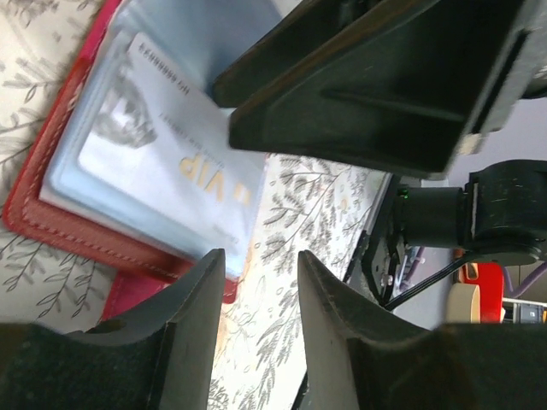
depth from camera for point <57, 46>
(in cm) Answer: 11.3 cm.
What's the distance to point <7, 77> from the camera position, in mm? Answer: 101 mm.
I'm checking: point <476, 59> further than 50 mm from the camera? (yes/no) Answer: Yes.
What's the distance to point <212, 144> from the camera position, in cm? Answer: 15.7 cm.
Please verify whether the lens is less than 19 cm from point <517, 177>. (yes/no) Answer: No.
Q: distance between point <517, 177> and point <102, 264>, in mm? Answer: 327 mm.
